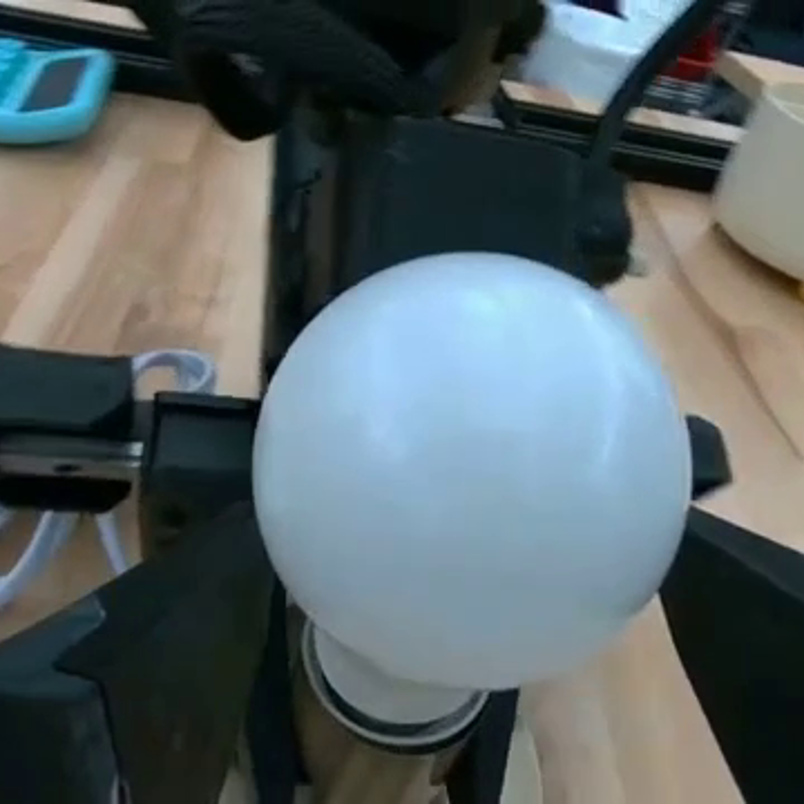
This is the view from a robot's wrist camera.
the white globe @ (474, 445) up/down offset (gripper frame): up 22 mm
